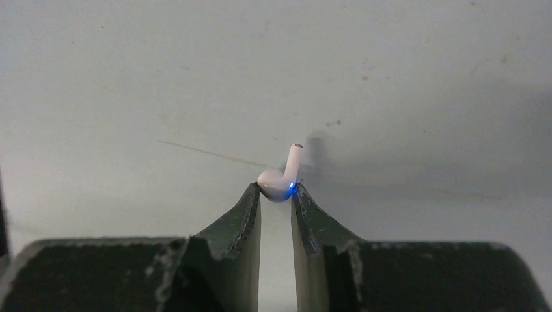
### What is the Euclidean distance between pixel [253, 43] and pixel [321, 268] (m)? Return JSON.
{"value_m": 0.115}

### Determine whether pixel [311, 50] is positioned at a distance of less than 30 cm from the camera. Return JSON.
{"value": true}

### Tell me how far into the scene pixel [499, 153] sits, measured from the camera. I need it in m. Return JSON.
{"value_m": 0.145}

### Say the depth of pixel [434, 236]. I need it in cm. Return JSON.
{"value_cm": 16.3}

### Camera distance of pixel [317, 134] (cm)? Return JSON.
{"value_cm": 14.6}

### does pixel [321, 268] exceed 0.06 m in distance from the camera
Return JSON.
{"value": false}

